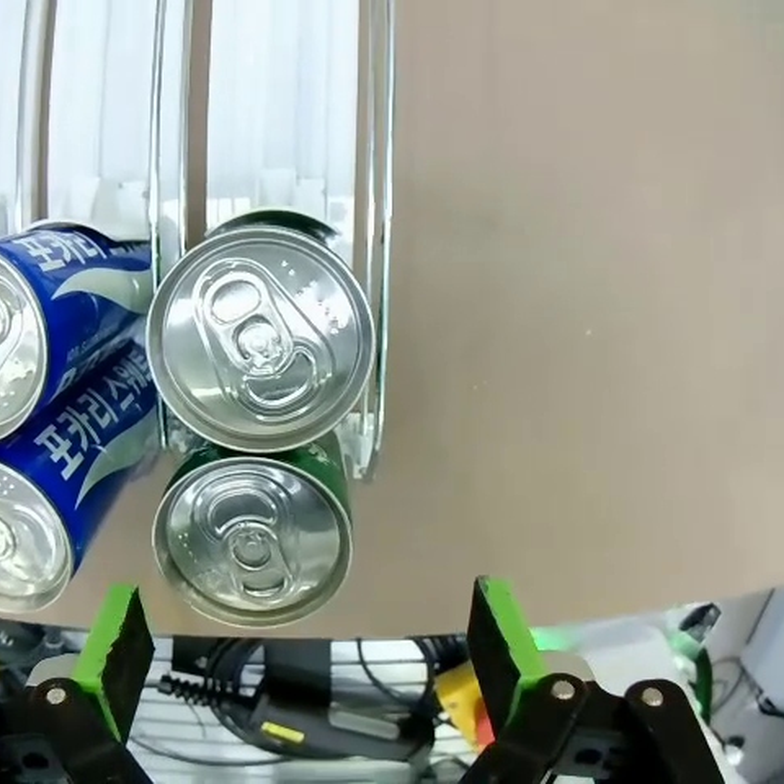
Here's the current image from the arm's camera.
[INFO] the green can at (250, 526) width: 5.0 cm
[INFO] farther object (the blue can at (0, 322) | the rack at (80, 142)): the rack
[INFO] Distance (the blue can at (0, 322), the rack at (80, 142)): 14.8 cm
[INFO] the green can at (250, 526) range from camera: 14.4 cm
